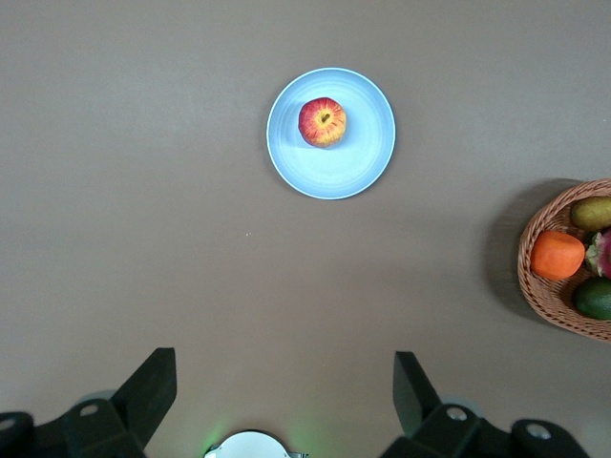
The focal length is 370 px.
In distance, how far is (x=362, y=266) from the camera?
639 millimetres

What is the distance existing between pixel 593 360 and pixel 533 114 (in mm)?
456

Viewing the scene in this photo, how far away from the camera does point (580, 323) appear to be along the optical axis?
599 mm

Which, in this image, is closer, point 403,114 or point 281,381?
point 403,114

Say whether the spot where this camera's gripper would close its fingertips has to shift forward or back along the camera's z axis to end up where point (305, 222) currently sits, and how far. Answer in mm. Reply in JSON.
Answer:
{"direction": "forward", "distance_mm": 461}

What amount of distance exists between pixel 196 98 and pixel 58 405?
2.080 feet

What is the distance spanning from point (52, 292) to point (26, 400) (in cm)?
23.3

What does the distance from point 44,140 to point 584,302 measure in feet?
3.02

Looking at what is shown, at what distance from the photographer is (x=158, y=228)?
2.074 ft

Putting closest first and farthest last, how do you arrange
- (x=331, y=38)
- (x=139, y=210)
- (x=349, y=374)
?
1. (x=331, y=38)
2. (x=139, y=210)
3. (x=349, y=374)

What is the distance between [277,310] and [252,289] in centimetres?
5.8

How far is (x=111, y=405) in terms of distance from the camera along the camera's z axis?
113mm

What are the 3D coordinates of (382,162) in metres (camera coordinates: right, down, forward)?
(0.117, -0.111, 0.585)

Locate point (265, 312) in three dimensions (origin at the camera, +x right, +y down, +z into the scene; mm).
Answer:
(-76, 141, 659)

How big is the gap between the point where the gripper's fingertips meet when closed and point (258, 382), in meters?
0.57

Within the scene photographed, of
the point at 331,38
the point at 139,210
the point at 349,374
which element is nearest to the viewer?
the point at 331,38

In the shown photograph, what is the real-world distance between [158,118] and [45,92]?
0.18 meters

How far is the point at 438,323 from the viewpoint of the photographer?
0.66 meters

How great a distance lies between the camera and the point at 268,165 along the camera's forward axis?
23.91 inches

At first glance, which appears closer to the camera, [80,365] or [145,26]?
[145,26]

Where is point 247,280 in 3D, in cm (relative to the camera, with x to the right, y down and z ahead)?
(-10.6, 8.2, 64.8)

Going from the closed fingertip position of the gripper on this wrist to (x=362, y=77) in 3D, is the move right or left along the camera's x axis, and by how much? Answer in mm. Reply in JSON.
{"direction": "right", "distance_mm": 91}

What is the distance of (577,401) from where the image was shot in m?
0.68

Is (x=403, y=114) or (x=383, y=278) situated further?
(x=383, y=278)

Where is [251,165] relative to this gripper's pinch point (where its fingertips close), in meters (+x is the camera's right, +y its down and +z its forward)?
(-0.083, -0.173, 0.444)

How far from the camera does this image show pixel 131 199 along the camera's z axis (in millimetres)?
623

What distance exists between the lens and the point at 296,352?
2.208 ft
